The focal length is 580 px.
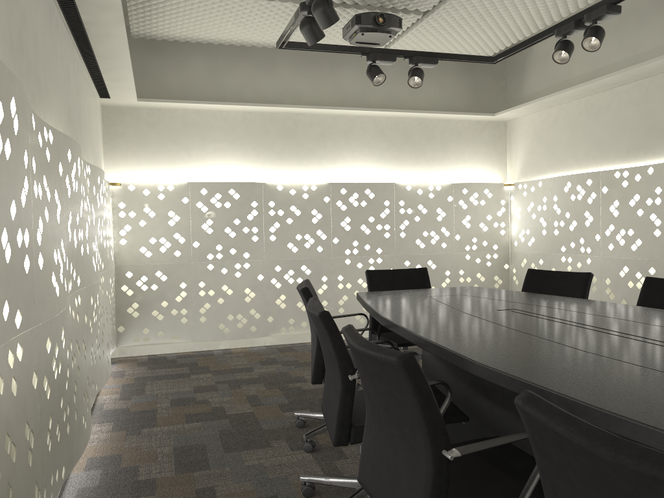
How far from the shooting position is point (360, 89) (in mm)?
5194

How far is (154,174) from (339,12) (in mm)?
1961

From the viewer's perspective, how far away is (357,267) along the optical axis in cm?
511

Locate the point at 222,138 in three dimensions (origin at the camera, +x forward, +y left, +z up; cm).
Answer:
(485, 92, 93)

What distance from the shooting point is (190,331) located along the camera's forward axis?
15.4 ft

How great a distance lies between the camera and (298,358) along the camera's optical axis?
4.49m

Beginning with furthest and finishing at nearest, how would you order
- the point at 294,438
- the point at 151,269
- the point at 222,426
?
the point at 151,269 > the point at 222,426 > the point at 294,438

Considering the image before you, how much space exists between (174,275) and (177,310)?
287 mm

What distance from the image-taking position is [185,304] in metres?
4.67

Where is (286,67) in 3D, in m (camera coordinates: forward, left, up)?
(4.99, 0.40, 1.57)

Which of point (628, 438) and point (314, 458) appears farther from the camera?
point (314, 458)

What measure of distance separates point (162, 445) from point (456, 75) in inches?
167

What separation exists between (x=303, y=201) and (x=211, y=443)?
8.49ft

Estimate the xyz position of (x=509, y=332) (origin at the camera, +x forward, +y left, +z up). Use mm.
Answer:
(1951, -602, -283)

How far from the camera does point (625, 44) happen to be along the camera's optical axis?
4.19 m

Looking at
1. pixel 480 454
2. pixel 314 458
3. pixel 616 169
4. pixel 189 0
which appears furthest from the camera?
pixel 616 169

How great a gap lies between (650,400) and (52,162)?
6.46ft

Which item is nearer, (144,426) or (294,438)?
(294,438)

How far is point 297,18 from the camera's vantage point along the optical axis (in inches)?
108

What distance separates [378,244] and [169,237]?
1801 mm

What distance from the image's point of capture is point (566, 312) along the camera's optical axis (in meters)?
2.36

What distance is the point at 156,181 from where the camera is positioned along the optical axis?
15.5ft
